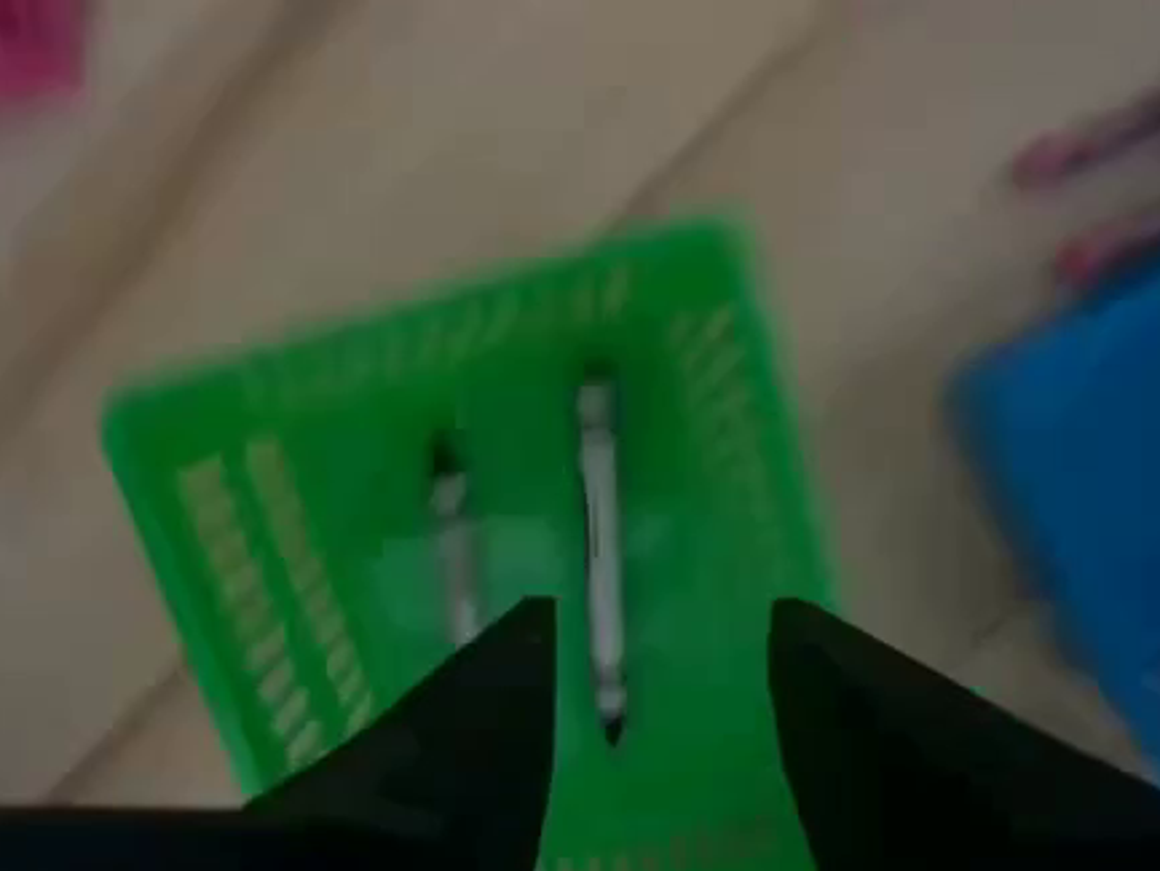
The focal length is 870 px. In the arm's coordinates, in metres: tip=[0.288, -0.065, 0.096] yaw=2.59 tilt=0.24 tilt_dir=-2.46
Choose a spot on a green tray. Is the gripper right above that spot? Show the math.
Green tray: at (526, 537)
Going straight down, the gripper lands at: (605, 525)
Offset right in the picture ≈ -0.018 m
Offset up in the picture ≈ -0.004 m
Picture right, in the arm's axes = (cos(yaw), sin(yaw)) = (cos(2.59), sin(2.59)) = (-0.852, 0.524)
Picture up, in the arm's axes = (-sin(yaw), cos(yaw)) = (-0.524, -0.852)
Move = offset right · picture right + offset up · picture up = -0.018 · (-0.852, 0.524) + (-0.004) · (-0.524, -0.852) = (0.017, -0.006) m
New position = tip + move = (0.288, -0.065) + (0.017, -0.006) = (0.305, -0.071) m
Distance to move = √(0.017² + (-0.006)²) = 0.018 m
Lined up (within 0.02 m)? 0.018 < 0.02, so yes
